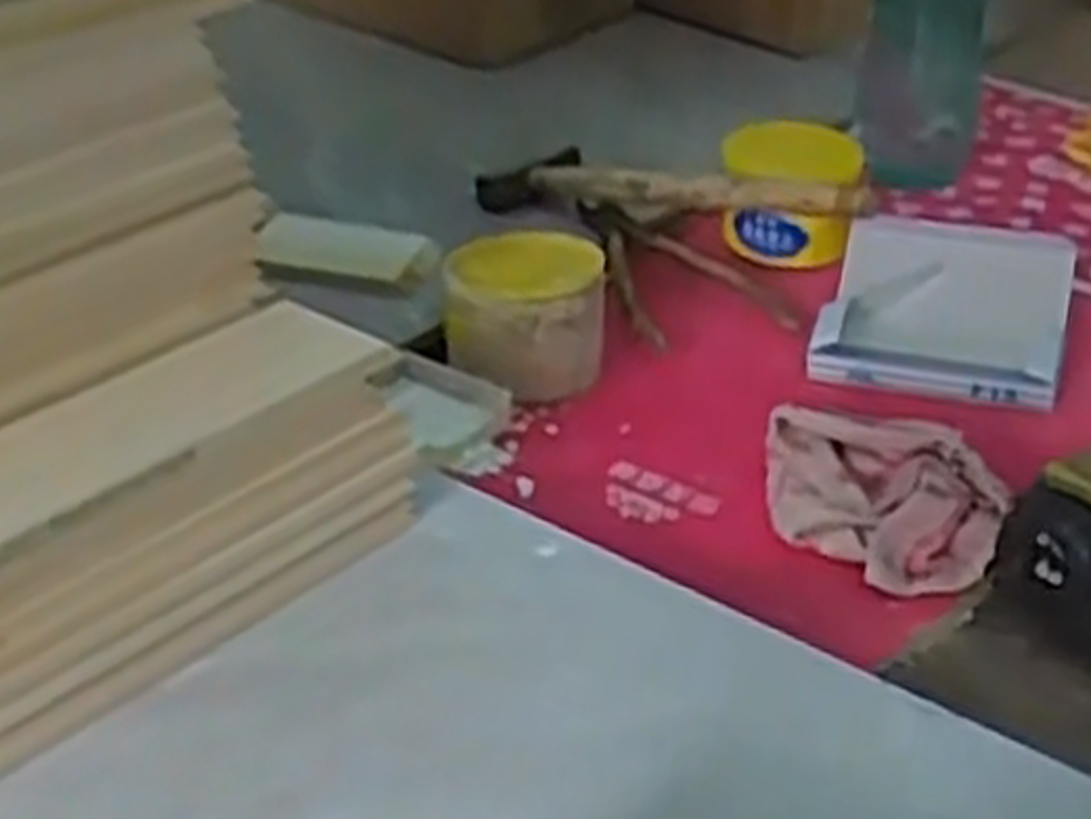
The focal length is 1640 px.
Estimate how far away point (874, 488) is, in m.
0.688
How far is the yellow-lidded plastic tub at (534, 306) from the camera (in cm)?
81.6
